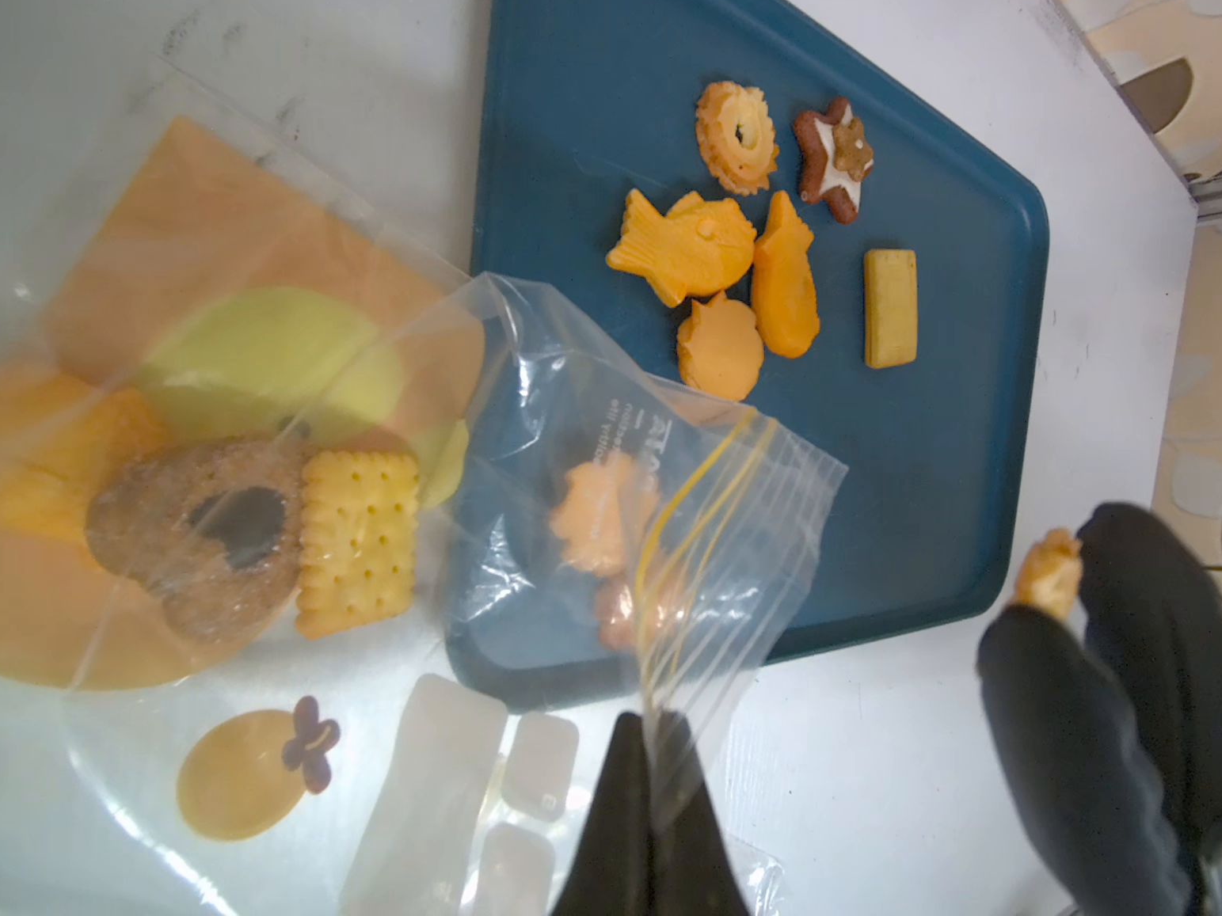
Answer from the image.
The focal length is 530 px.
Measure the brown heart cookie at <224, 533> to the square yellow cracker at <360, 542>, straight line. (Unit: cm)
Roughly 3.2 cm
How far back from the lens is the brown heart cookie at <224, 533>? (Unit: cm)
Roughly 13.8 cm
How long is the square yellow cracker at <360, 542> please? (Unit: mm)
Roughly 50 mm
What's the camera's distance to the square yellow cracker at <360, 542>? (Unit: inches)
Roughly 5.9 in
